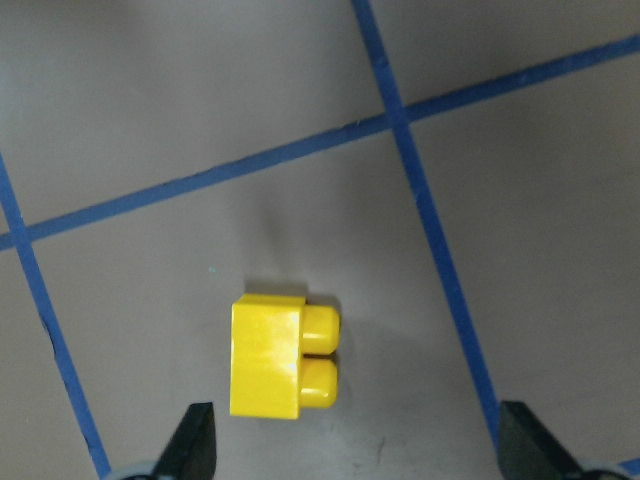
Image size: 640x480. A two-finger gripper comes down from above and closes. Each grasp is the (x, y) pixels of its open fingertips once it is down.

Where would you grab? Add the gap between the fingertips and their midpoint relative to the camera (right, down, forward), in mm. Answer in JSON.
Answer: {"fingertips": [[222, 346], [357, 353]], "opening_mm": 79, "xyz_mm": [-19, 62, 268]}

